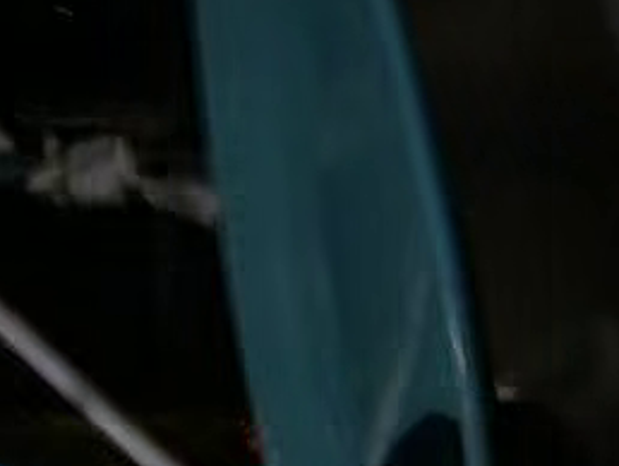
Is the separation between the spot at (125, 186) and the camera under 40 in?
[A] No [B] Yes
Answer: B
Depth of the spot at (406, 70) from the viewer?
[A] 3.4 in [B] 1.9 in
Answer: A
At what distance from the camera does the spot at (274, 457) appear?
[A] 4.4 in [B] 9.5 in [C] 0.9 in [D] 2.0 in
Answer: B
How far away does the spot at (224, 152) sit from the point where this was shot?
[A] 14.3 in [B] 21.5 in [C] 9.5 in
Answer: C
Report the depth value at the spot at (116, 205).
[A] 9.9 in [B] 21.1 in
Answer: B
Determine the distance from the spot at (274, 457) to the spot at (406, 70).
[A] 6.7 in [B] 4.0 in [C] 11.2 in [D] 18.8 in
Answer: A
